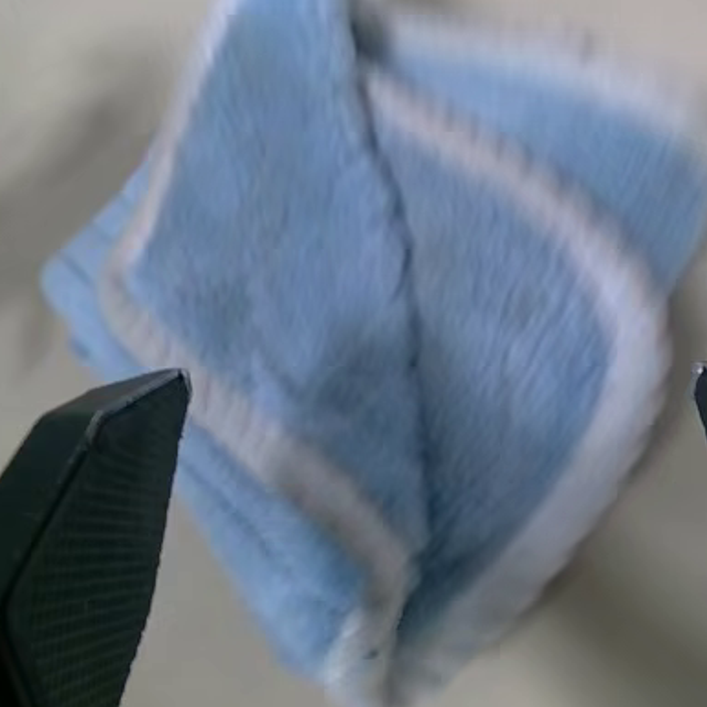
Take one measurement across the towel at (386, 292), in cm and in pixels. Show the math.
Physical size ~ 12.2 cm
Opposite edges: (219, 558), (545, 41)
Size in the image = sqrt((545 - 219)**2 + (558 - 41)**2) = 611 px
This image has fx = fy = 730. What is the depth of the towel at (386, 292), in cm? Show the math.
Depth = focal length * physical size / size in the image = 730 * 12.2 / 611 = 14.6 cm
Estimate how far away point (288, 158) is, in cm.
15.3
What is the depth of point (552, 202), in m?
0.129
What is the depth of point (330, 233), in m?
0.147
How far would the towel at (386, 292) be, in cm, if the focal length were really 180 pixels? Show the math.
Depth = focal length * physical size / size in the image = 180 * 12.2 / 611 = 3.6 cm
